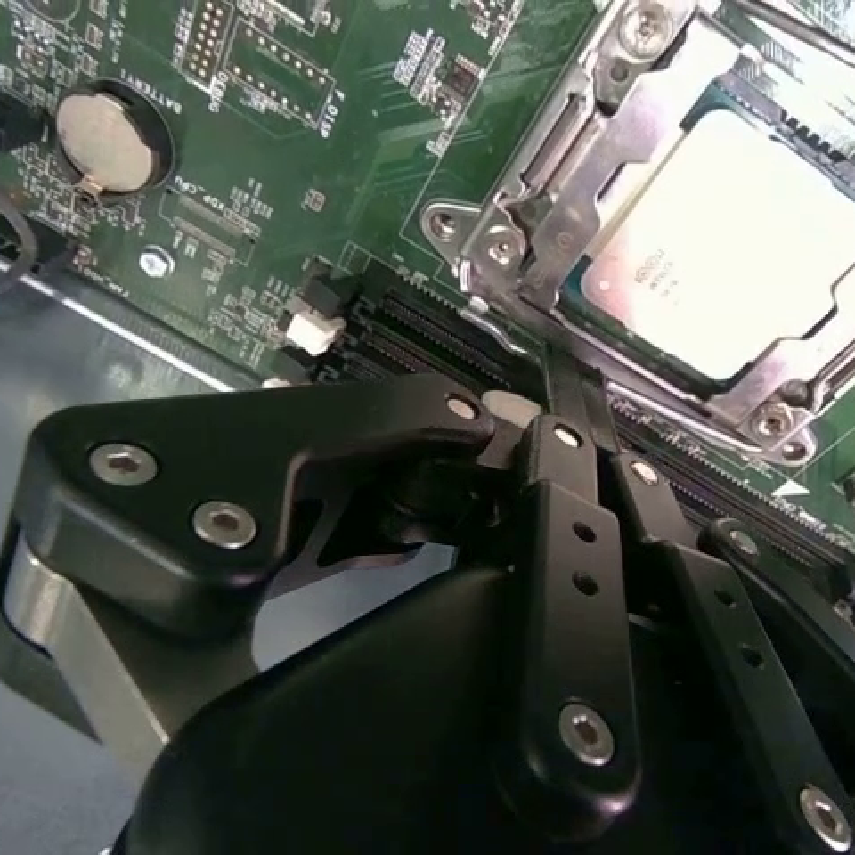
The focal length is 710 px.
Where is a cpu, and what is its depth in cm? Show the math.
Pixel: (736, 248)
Opposite edges: (656, 344), (807, 162)
Span in the image = sqrt((807 - 656)^2 + (344 - 162)^2) = 236 px
Physical span: about 4.3 cm
Depth = focal length * physical span / span in the image = 710 * 4.3 / 236 = 12.9 cm
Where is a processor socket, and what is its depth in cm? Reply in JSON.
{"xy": [531, 214], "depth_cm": 13.7}
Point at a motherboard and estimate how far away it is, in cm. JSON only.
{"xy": [300, 107], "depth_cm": 13.7}
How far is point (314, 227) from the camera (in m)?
0.152
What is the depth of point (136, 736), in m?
0.063
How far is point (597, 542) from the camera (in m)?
0.092
